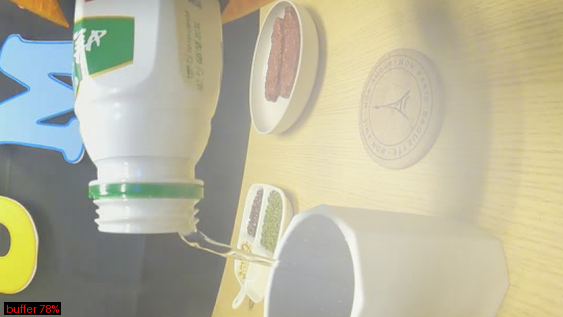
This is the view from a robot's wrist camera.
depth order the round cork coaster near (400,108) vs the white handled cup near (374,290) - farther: round cork coaster
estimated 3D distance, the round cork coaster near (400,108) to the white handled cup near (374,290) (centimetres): 16.1
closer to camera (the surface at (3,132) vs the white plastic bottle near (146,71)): white plastic bottle near (146,71)
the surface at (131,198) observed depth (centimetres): 8.6
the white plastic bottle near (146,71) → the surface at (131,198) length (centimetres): 4.1
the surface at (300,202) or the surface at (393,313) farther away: surface at (300,202)
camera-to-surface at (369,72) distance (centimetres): 27.3
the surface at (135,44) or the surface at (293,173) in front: surface at (135,44)
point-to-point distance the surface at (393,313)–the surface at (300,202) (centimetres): 28.8
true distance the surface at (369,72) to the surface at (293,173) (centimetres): 17.8
